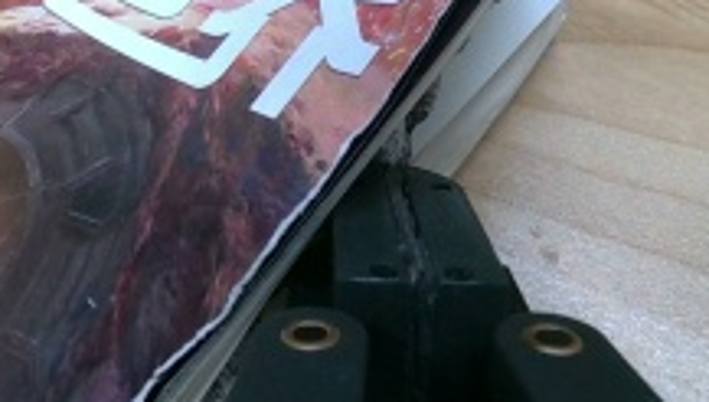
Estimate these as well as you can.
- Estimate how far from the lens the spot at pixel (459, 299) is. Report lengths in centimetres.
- about 7.4 centimetres
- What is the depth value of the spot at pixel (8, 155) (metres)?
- about 0.105 metres
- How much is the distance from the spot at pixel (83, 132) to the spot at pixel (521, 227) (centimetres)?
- about 6.8 centimetres
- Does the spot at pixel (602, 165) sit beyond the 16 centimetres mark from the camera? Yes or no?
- no
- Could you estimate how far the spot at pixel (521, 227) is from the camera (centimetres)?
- about 11.0 centimetres
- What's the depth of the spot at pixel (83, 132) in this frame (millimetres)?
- about 104 millimetres
